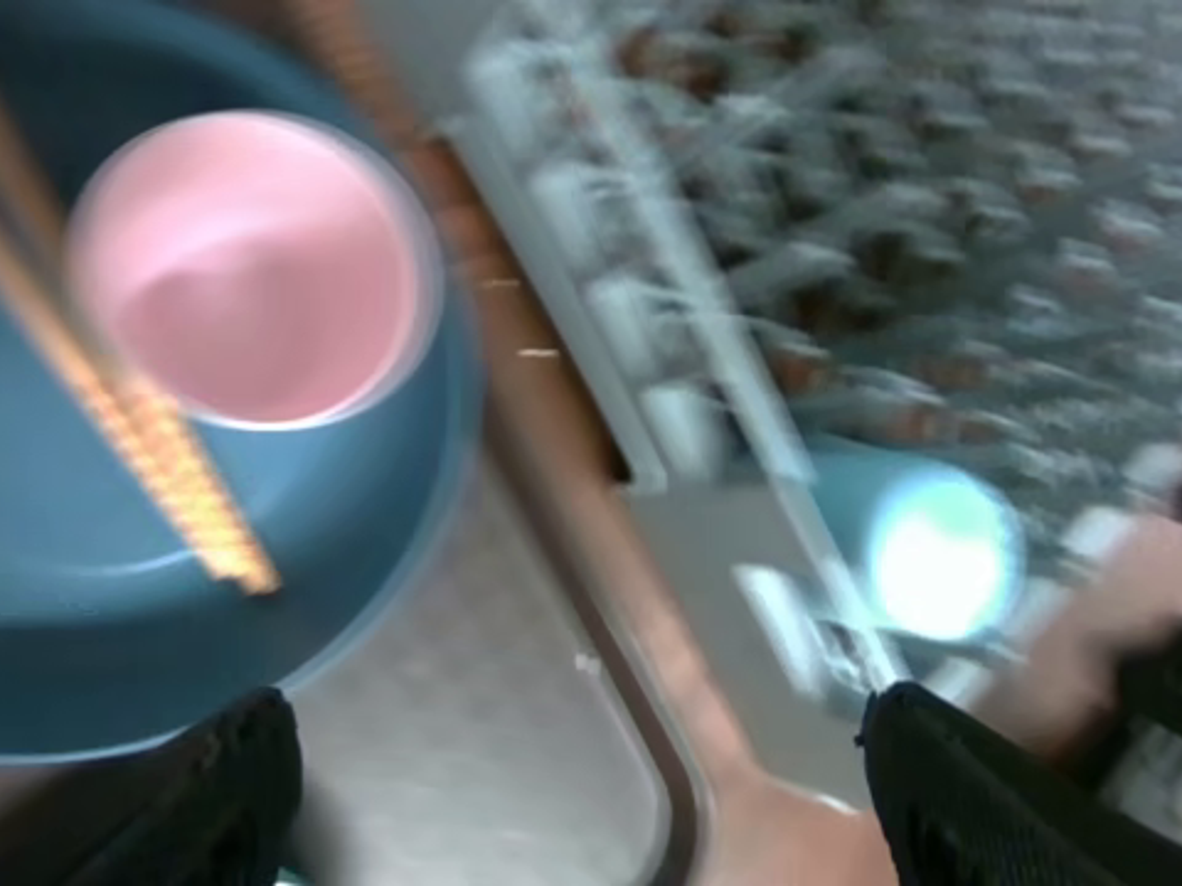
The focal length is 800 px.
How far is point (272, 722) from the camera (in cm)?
9.7
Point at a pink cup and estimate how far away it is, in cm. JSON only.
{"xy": [252, 271], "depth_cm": 22.0}
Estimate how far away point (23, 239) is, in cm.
21.6
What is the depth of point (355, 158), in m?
0.20
